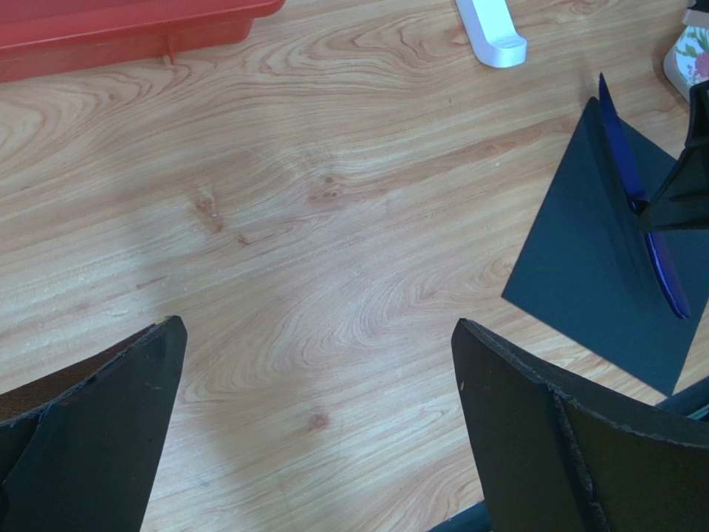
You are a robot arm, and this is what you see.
- Range to the knife at (624,161)?
- 41.4 cm
- Distance from the jaw tips to the napkin at (585,266) along the approach axis?
- 18.8 cm
- Do you need to move left to be aligned with the napkin at (585,266)? Reply YES or NO.
- NO
- How far do the fingertips need to slide left or right to match up with the knife at (624,161)?
- 26.3 cm to the right
